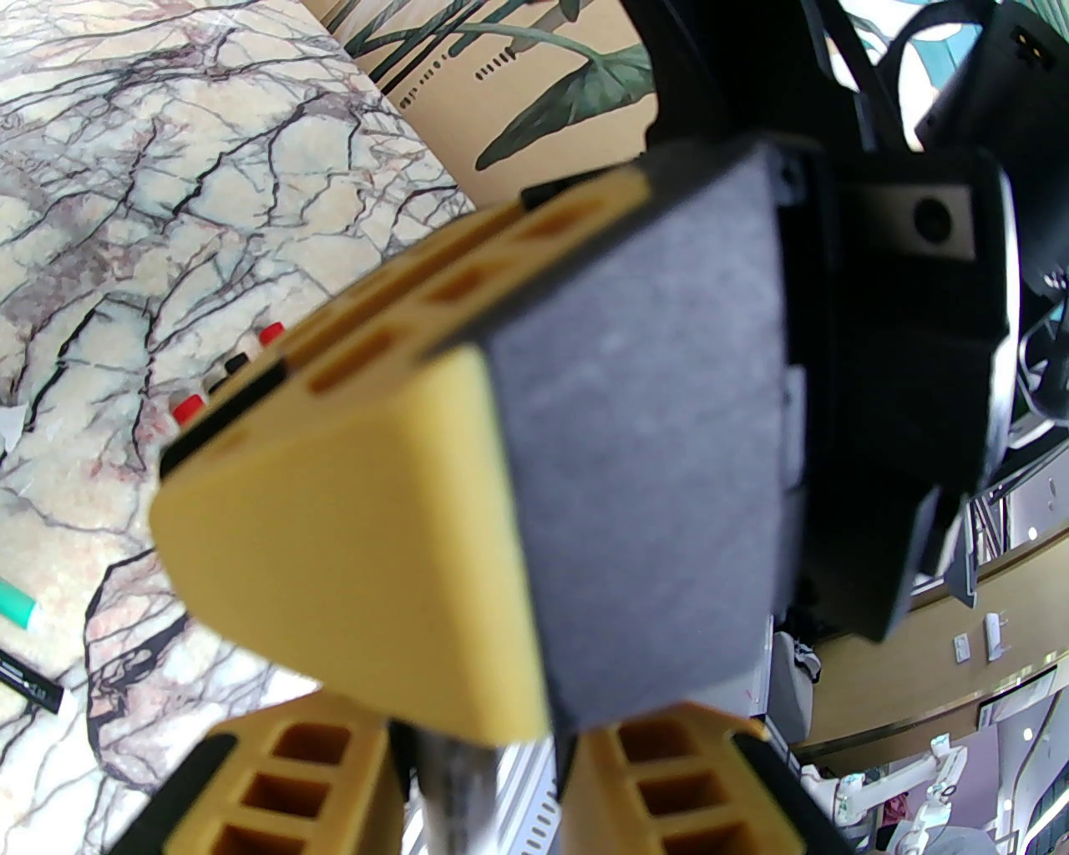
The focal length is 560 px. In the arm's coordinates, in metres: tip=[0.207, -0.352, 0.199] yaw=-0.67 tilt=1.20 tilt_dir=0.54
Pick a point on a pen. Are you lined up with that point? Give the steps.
Pen: at (457, 792)
Spot straight below the gripper: (181, 680)
Gap right in the picture ≈ -0.004 m
Gap up in the picture ≈ -0.024 m
Picture right, in the arm's axes = (cos(yaw), sin(yaw)) = (cos(-0.67), sin(-0.67)) = (0.784, -0.621)
Picture up, in the arm's axes = (-sin(yaw), cos(yaw)) = (0.621, 0.784)
Move = gap right × picture right + gap up × picture up = -0.004 × (0.784, -0.621) + (-0.024) × (0.621, 0.784) = (-0.018, -0.016) m
New position = tip + move = (0.207, -0.352) + (-0.018, -0.016) = (0.189, -0.368) m
Length of the move = √((-0.018)² + (-0.016)²) = 0.024 m
Lined up (within 0.02 m)? 0.024 ≥ 0.02, so no
